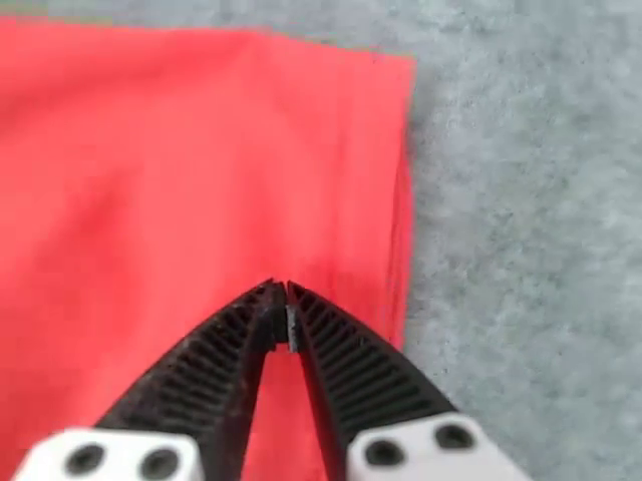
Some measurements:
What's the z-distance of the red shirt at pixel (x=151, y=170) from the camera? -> Approximately 15.3 cm.
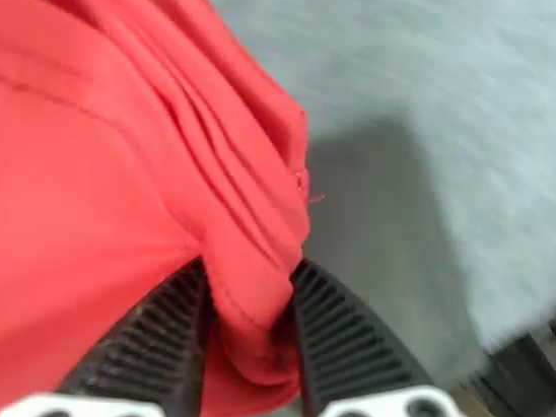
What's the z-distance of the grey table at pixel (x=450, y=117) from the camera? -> Approximately 25.8 cm.
